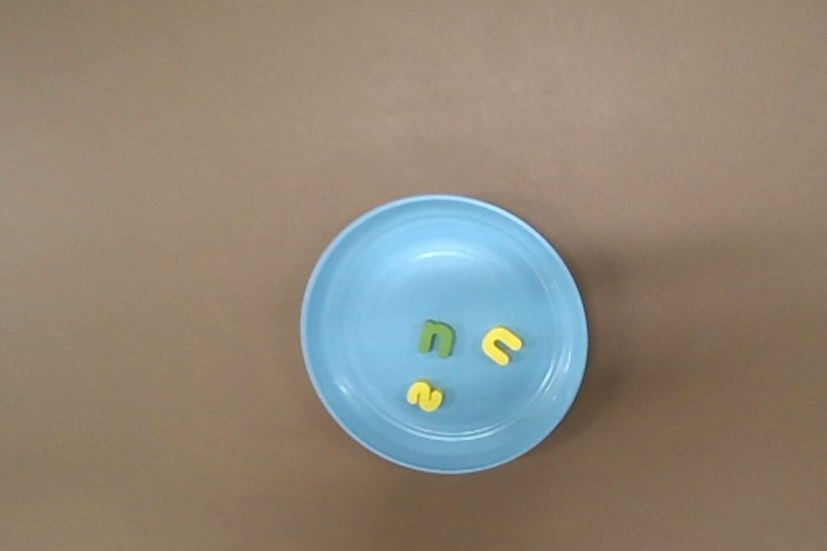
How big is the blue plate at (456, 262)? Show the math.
Physical size ≈ 19.8 cm
Opposite edges: (342, 232), (546, 436)
Size in pixels = √((546 − 342)² + (436 − 232)²) = 288 px
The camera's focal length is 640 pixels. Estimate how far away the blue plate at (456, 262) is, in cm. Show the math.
Depth = focal length × physical size ÷ size in pixels = 640 × 19.8 ÷ 288 = 44.0 cm
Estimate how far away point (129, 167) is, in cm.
43.9
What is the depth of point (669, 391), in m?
0.461
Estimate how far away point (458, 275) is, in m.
0.440
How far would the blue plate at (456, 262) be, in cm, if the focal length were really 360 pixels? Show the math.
Depth = focal length × physical size ÷ size in pixels = 360 × 19.8 ÷ 288 = 24.8 cm
